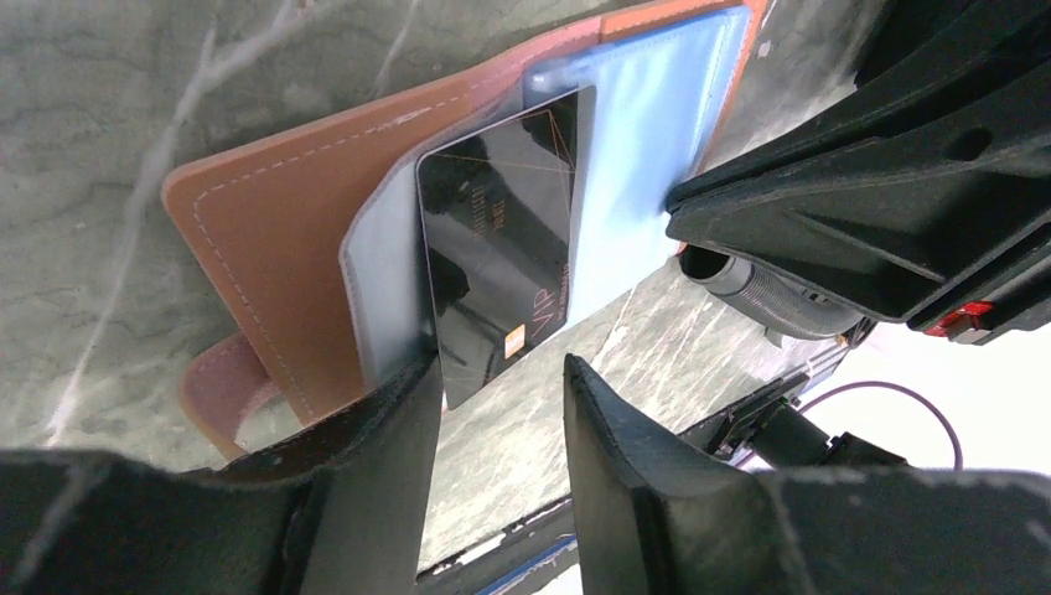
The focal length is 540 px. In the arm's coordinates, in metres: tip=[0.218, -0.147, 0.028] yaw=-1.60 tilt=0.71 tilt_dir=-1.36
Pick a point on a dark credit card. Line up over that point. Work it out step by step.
Dark credit card: at (493, 180)
Going straight down, the gripper lands at: (479, 341)
Gap right in the image ≈ 0.008 m
Gap up in the image ≈ 0.050 m
Image right, in the arm's axes = (cos(yaw), sin(yaw)) = (cos(-1.60), sin(-1.60)) = (-0.029, -1.000)
Image up, in the arm's axes = (-sin(yaw), cos(yaw)) = (1.000, -0.029)
Move = gap right · image right + gap up · image up = 0.008 · (-0.029, -1.000) + 0.050 · (1.000, -0.029) = (0.050, -0.009) m
New position = tip + move = (0.218, -0.147) + (0.050, -0.009) = (0.268, -0.156) m
Distance to move = √(0.050² + (-0.009)²) = 0.051 m
Lined up before moving (within 0.02 m)? 0.051 ≥ 0.02, so no
